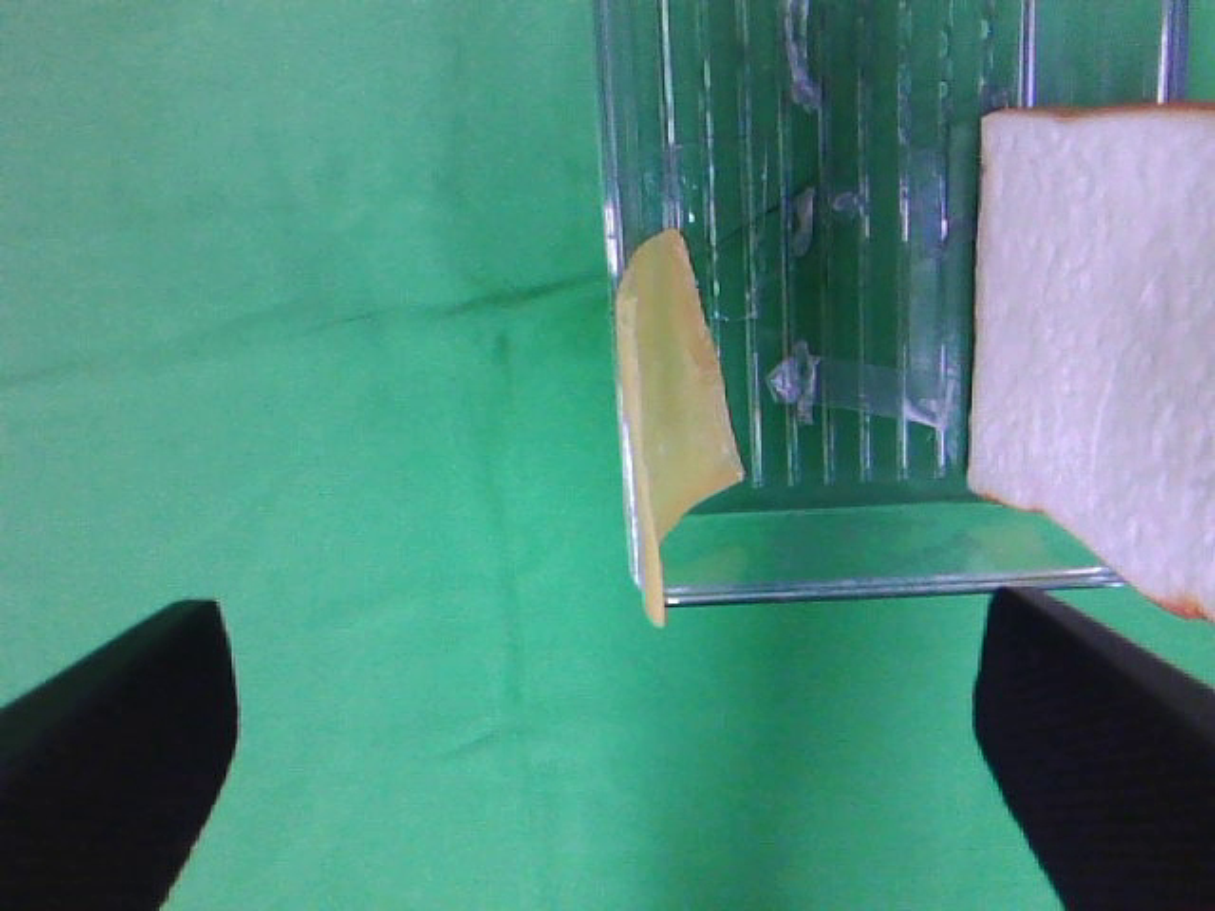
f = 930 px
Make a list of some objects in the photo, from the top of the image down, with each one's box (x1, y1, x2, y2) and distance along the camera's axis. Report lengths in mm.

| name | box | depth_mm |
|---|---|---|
| clear plastic tray | [596, 0, 1188, 605] | 270 |
| clear plastic piece | [767, 342, 957, 431] | 285 |

